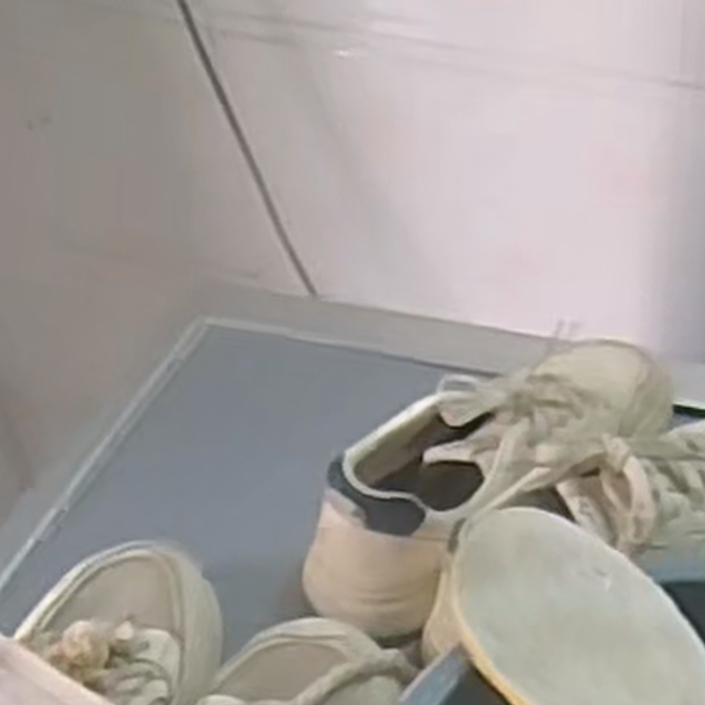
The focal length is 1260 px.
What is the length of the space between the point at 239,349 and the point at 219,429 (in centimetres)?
6.0

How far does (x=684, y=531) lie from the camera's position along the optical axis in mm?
622

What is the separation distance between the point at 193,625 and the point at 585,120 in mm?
672

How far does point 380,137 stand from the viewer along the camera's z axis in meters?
1.259

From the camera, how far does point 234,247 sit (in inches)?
56.56

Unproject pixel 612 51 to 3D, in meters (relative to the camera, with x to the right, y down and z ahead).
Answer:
(0.218, -0.250, 1.063)

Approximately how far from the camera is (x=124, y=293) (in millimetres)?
1686

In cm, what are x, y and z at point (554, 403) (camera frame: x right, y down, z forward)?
(10.6, 2.7, 65.6)

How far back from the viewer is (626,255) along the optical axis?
1155 mm

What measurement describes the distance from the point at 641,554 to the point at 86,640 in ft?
0.861

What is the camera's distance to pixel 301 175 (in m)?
1.304

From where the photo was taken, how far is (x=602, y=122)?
111.8 centimetres

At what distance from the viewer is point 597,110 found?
3.661ft

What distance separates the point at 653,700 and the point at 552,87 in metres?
0.772

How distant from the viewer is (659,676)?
471mm

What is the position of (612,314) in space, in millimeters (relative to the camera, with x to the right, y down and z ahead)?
(247, -36, 1187)

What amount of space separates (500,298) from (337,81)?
0.858 ft
